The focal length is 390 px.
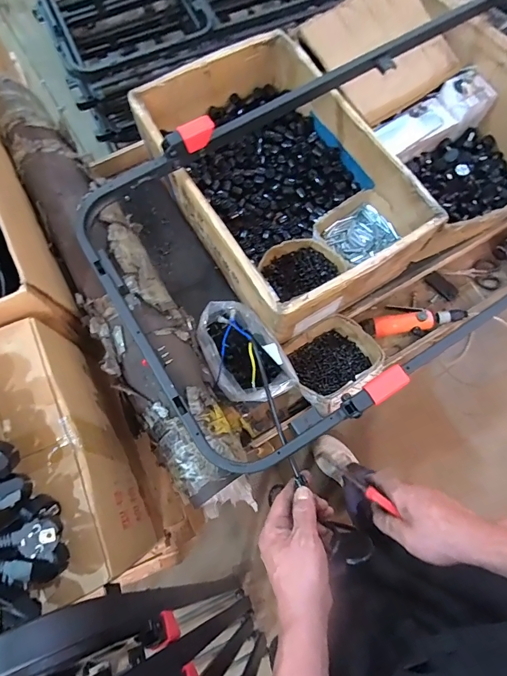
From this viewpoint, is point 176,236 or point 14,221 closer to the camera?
point 14,221

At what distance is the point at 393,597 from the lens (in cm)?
58.0

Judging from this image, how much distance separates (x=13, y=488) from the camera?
1.334 feet

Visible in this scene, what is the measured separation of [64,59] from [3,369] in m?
1.242

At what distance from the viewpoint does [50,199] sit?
631mm

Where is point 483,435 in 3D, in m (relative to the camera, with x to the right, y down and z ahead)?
(0.805, 0.341, 1.355)

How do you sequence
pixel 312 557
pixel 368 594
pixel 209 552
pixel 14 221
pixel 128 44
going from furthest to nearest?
pixel 128 44 > pixel 209 552 > pixel 368 594 > pixel 14 221 > pixel 312 557

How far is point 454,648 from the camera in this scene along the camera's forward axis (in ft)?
1.218

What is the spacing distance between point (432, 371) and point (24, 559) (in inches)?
51.67

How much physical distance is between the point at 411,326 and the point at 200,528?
98.4cm

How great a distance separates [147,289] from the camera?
0.599 m

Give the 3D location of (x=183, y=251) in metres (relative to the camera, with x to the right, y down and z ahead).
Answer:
(-0.156, -0.193, 0.870)

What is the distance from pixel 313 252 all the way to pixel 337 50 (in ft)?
1.557

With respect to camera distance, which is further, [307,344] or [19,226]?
[307,344]

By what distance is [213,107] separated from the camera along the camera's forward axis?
0.828 metres

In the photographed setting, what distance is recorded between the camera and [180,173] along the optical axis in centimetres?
65.8

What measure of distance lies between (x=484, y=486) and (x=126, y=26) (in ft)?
7.665

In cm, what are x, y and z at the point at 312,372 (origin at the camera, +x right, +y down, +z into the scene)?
(11.1, 6.4, 72.7)

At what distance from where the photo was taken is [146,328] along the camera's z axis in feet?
1.896

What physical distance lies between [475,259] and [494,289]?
3.39 inches

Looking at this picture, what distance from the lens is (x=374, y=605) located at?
0.578 m

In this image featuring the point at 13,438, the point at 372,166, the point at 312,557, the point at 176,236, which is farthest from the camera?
the point at 176,236

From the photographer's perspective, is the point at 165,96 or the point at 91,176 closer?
the point at 91,176
